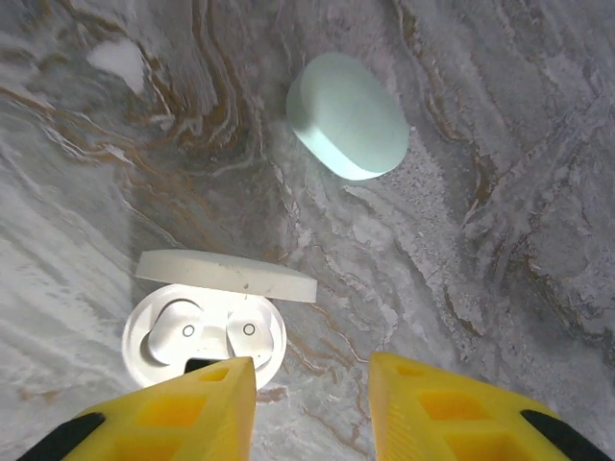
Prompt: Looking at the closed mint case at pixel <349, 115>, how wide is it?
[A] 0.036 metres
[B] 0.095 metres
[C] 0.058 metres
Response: [C] 0.058 metres

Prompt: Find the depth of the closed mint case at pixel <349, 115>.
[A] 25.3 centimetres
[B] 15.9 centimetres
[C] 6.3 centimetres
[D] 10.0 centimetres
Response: [B] 15.9 centimetres

